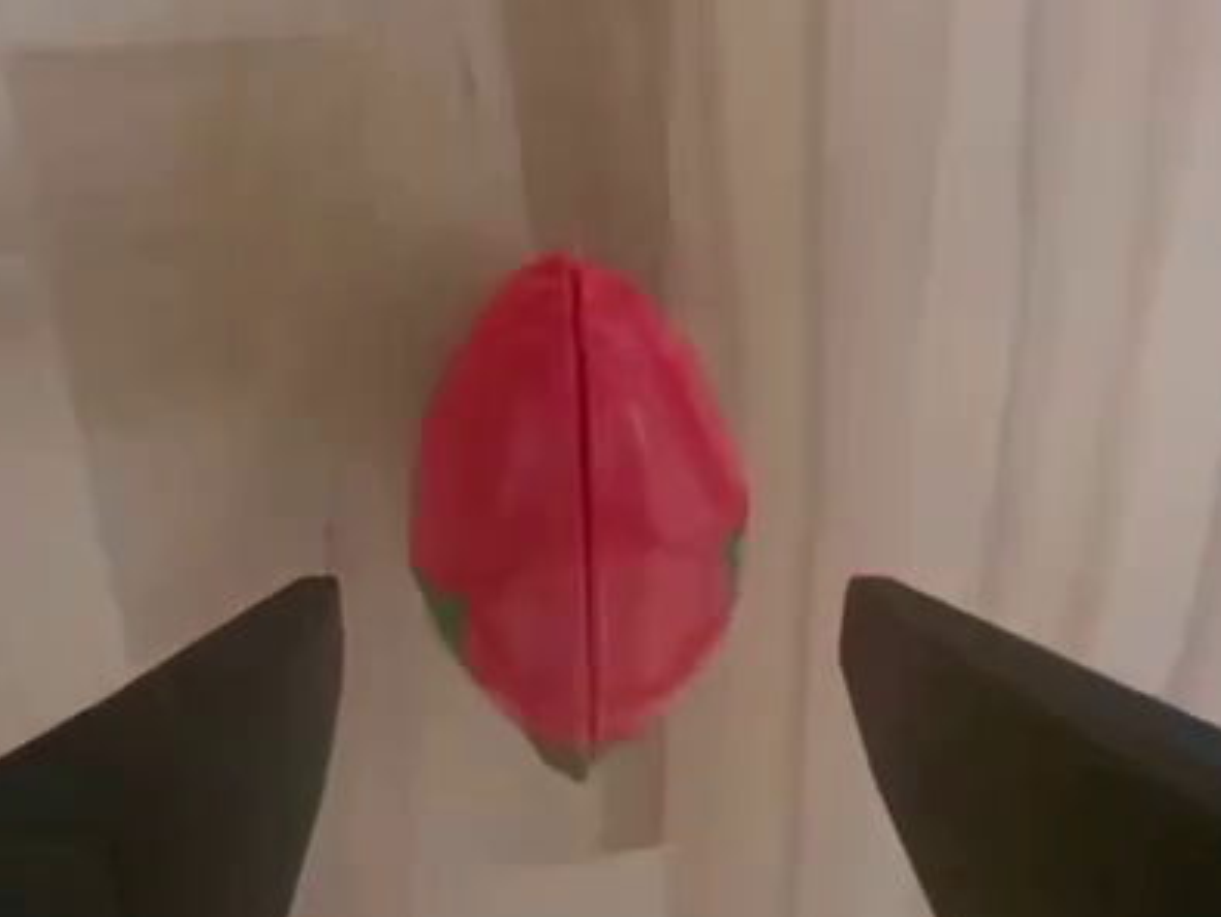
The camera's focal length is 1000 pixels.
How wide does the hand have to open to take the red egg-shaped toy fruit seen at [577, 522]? In reality, the red egg-shaped toy fruit seen at [577, 522] is 1.9 inches wide.
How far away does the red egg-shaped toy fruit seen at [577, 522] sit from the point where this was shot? The distance between the camera and the red egg-shaped toy fruit seen at [577, 522] comes out to 5.0 inches.
